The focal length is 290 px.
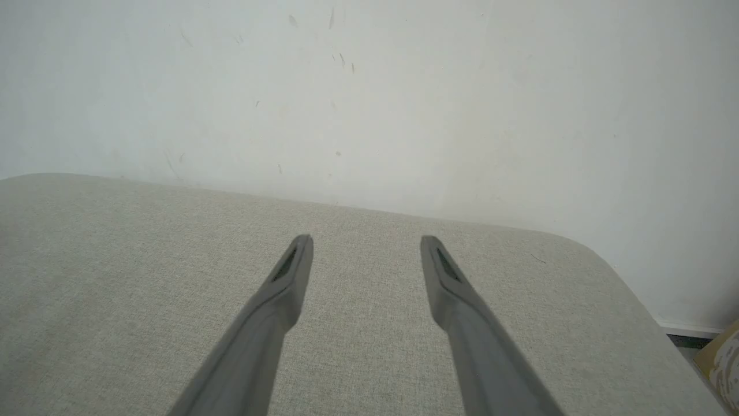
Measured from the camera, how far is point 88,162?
0.67 meters

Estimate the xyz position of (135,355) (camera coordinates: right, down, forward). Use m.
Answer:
(-0.184, 0.118, 0.219)

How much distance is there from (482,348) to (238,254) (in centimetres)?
31.6

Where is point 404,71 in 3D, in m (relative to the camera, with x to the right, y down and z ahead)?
(0.059, -0.217, 0.456)

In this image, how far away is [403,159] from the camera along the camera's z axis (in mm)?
535

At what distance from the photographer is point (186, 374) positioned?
211 mm

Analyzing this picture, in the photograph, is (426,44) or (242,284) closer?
(242,284)

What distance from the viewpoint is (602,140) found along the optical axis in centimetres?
46.1

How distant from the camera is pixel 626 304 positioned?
1.076 feet

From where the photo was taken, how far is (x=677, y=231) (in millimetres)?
517

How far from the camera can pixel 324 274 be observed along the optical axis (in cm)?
31.0

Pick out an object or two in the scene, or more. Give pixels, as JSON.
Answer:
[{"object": "tan box", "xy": [722, 358]}]

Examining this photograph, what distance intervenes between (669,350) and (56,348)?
566mm

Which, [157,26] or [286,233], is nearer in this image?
[286,233]

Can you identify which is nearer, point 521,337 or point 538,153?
point 521,337

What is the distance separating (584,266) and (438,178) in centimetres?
26.5

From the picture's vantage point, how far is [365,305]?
280 mm

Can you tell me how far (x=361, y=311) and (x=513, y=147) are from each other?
394mm
